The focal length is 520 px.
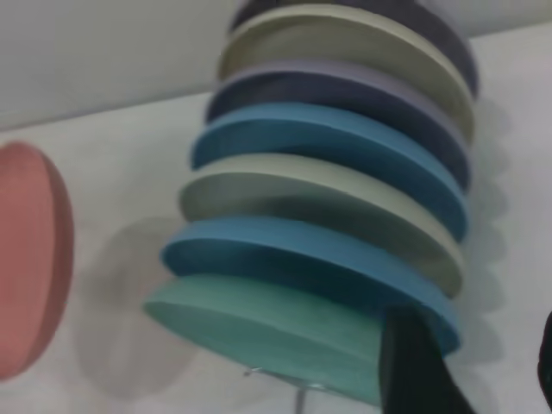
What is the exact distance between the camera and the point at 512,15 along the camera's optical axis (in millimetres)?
484

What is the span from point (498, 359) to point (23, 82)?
67.0 cm

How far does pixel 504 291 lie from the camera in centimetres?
39.1

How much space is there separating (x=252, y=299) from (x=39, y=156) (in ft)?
0.768

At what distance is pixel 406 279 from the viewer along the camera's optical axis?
0.270 m

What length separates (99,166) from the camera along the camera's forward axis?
0.716m

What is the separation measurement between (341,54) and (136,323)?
0.365 m

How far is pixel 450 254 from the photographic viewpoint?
0.300 meters

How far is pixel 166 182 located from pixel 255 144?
0.332 metres

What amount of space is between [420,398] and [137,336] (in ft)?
1.653

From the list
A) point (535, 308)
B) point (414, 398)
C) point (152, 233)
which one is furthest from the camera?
point (152, 233)

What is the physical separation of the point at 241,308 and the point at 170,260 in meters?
0.096

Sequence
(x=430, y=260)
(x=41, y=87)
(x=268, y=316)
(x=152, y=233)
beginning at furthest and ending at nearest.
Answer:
(x=41, y=87), (x=152, y=233), (x=430, y=260), (x=268, y=316)

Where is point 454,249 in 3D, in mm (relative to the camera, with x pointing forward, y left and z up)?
(307, -106, -22)

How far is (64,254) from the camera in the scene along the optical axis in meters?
0.370

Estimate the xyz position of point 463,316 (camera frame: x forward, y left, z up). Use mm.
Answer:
(399, -145, -80)

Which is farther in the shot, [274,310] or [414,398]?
[274,310]

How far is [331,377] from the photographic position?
32.0cm

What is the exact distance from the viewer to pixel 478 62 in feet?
1.615

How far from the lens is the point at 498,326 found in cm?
38.2

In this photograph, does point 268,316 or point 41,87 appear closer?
point 268,316

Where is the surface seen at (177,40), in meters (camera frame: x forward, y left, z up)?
(0.595, 0.106, 0.193)
